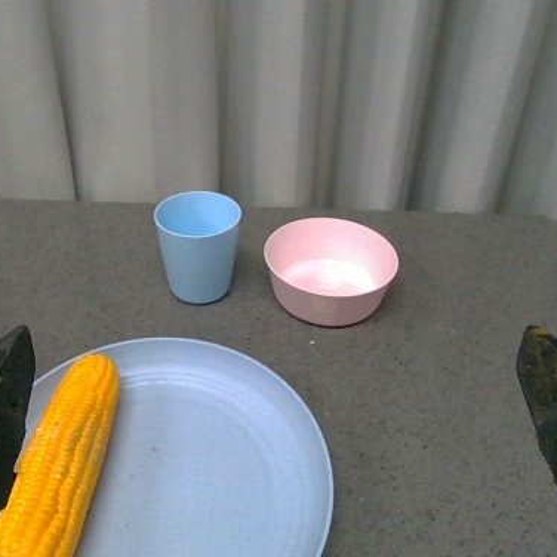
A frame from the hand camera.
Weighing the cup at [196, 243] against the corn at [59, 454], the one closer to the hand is the corn.
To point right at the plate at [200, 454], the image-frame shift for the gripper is down.
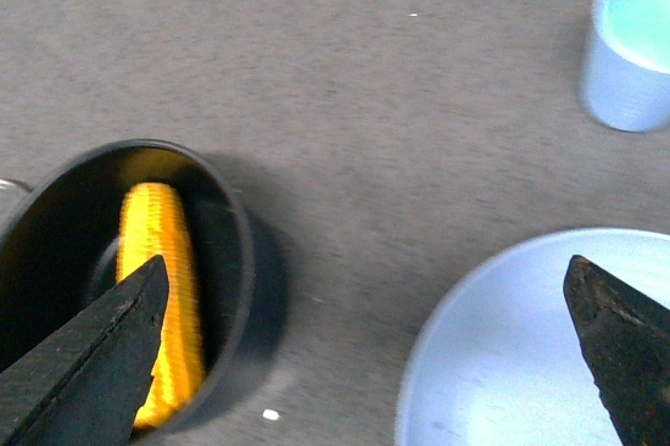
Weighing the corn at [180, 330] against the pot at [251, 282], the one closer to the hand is the pot.
